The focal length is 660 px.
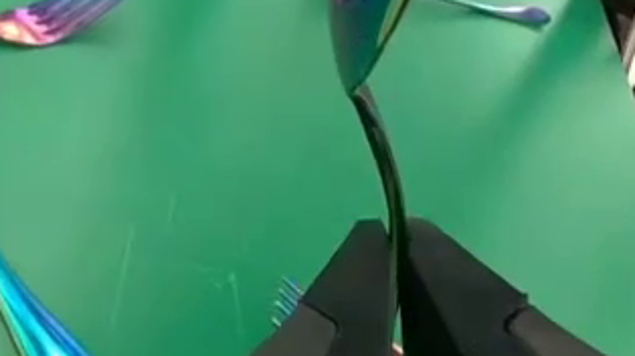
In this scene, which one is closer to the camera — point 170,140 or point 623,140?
point 170,140

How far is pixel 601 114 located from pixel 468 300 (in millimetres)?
422

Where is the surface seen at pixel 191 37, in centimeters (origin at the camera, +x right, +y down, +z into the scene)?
(-6.6, -7.4, 34.1)

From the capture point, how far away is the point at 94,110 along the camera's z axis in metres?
0.291

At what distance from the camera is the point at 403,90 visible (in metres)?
0.383

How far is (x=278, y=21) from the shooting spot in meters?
0.377

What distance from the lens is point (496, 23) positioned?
1.547 feet

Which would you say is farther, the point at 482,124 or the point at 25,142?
the point at 482,124

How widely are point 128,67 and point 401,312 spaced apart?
25.4 centimetres

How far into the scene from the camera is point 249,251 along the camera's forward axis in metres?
0.280

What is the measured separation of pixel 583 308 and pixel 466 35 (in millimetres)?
202

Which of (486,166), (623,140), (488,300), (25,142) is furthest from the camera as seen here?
(623,140)

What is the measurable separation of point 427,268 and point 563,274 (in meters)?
0.288

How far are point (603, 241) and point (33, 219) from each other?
0.300 metres

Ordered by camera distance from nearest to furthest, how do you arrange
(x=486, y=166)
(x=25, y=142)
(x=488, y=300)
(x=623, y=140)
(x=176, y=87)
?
(x=488, y=300)
(x=25, y=142)
(x=176, y=87)
(x=486, y=166)
(x=623, y=140)

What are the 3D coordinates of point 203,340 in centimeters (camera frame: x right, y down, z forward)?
(-4.2, 6.0, 24.9)

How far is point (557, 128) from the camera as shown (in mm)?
422

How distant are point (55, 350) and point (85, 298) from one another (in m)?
0.022

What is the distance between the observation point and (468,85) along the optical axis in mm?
412

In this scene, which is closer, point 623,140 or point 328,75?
point 328,75

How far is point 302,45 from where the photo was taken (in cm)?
37.2

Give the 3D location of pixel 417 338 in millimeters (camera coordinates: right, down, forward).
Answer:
(13, 20, 85)

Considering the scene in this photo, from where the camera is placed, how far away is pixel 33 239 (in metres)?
0.247
